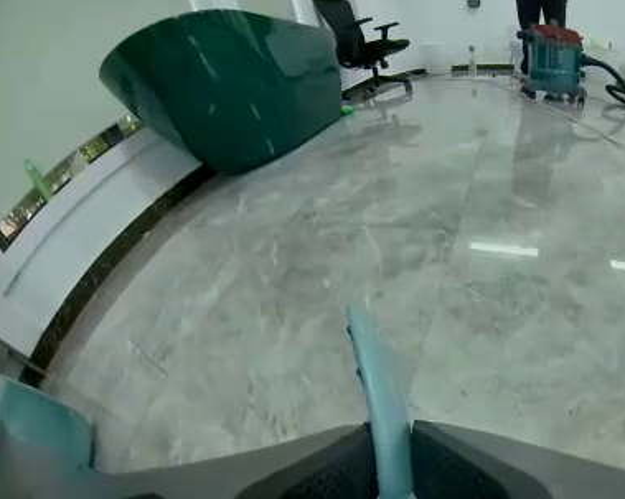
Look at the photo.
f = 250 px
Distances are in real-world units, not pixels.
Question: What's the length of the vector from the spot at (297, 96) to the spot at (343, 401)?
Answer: 1.318 meters

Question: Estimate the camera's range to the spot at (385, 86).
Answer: 2.307 meters

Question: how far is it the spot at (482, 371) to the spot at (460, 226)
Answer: 0.278 meters

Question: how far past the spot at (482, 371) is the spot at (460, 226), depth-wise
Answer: 0.195 meters

